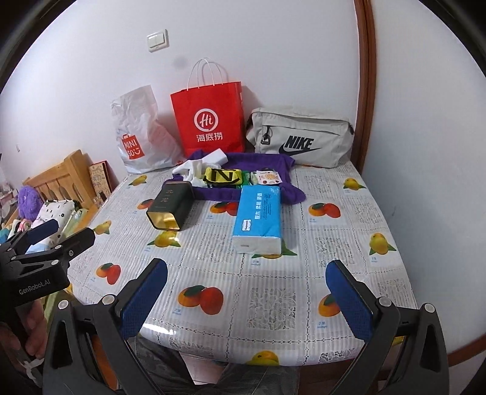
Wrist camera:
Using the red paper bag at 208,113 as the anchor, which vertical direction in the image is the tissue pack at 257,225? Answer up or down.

down

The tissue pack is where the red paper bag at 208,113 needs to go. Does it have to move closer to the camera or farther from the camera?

closer

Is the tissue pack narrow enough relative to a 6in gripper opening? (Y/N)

Y

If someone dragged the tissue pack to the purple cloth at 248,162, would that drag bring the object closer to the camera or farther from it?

farther

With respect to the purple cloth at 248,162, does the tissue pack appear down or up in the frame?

down

